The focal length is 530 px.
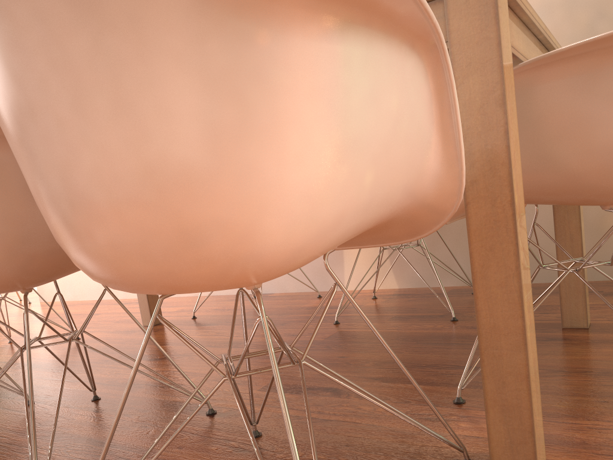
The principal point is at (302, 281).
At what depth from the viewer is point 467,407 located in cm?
120

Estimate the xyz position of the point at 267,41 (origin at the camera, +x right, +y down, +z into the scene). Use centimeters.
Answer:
(-3, -23, 51)

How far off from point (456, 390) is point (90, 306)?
3189mm

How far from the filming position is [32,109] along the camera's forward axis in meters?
0.57

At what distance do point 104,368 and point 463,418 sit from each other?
1.41 meters

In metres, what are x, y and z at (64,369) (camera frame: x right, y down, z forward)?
(-0.53, 0.20, 1.18)

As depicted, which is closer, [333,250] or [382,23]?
[382,23]

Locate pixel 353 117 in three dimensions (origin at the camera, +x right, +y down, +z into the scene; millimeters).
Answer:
(58, -185, 598)

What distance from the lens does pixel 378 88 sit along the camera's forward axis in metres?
0.63

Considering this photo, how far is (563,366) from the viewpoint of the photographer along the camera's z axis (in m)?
1.36

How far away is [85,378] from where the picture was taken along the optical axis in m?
1.91

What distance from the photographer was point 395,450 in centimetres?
105

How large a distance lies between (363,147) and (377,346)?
4.04 feet

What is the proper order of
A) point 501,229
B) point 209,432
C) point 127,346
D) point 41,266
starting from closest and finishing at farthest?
1. point 501,229
2. point 41,266
3. point 209,432
4. point 127,346

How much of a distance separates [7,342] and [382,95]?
288cm

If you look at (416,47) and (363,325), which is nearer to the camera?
(416,47)

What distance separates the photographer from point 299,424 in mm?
1237

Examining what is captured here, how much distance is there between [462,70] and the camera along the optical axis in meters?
0.80

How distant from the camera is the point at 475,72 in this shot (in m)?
0.79

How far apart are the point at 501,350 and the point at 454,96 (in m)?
0.40

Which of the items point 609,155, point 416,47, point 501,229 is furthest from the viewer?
point 609,155

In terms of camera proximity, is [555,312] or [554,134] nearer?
[554,134]

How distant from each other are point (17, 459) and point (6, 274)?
515 mm
